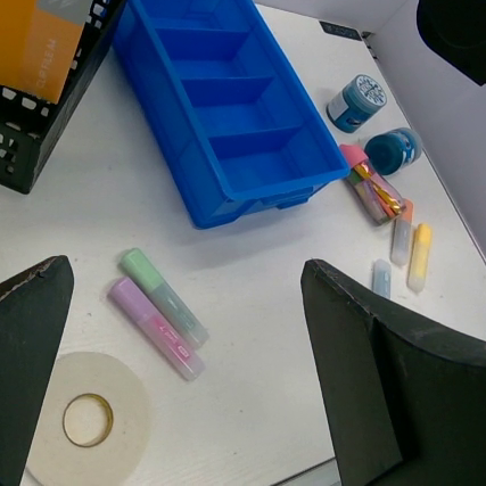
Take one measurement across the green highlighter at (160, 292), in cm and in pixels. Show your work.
True size ≈ 11.7 cm
Opposite edges: (125, 253), (203, 342)
Apparent size = sqrt((203 - 125)^2 + (342 - 253)^2) = 118 px
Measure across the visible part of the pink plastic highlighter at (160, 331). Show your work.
True size ≈ 11.7 cm
Opposite edges: (116, 283), (198, 373)
Apparent size = sqrt((198 - 116)^2 + (373 - 283)^2) = 122 px
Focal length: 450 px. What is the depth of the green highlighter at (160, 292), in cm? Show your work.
Depth = focal length * true size / apparent size = 450 * 11.7 / 118 = 44.6 cm
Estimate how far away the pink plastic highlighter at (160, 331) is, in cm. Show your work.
Depth = focal length * true size / apparent size = 450 * 11.7 / 122 = 43.2 cm
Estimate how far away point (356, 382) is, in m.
0.10
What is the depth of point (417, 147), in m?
0.70
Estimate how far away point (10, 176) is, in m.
0.41
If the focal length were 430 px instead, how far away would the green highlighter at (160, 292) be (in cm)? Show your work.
Depth = focal length * true size / apparent size = 430 * 11.7 / 118 = 42.6 cm
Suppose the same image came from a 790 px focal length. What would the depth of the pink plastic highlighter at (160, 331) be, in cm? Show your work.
Depth = focal length * true size / apparent size = 790 * 11.7 / 122 = 75.8 cm
